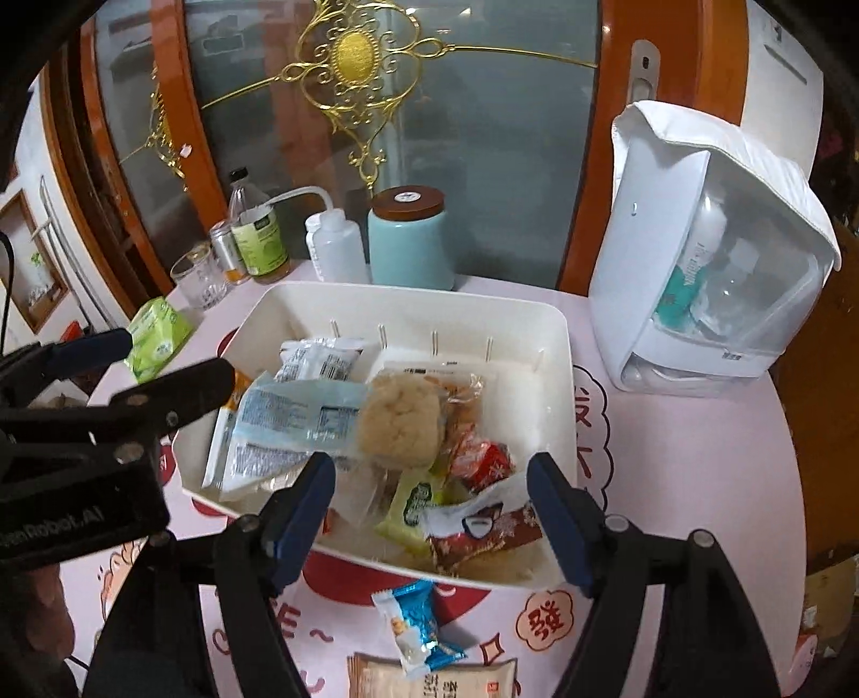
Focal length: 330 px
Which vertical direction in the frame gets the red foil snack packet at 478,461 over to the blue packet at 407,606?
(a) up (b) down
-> b
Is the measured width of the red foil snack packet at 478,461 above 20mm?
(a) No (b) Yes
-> b
